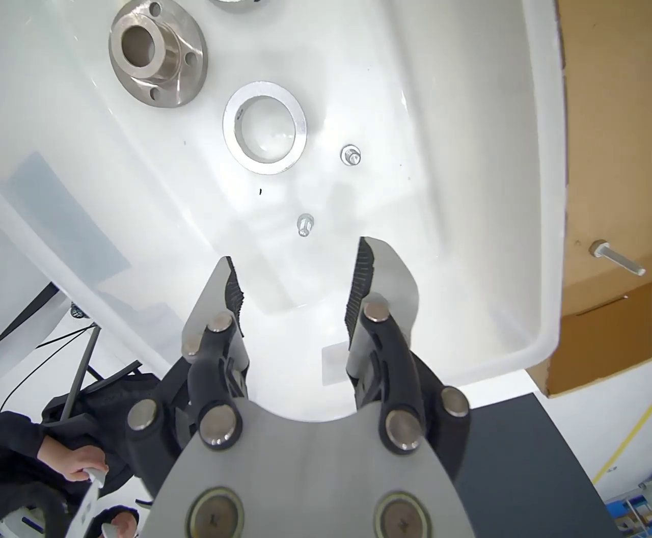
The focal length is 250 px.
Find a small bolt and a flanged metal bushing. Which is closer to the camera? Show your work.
Small bolt: pixel (304, 223), depth ≈ 18.5 cm
Flanged metal bushing: pixel (157, 45), depth ≈ 11.5 cm
Depths: 11.5 < 18.5
Answer: flanged metal bushing
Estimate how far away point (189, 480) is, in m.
0.049
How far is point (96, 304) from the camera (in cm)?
11.1
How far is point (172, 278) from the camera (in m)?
0.217
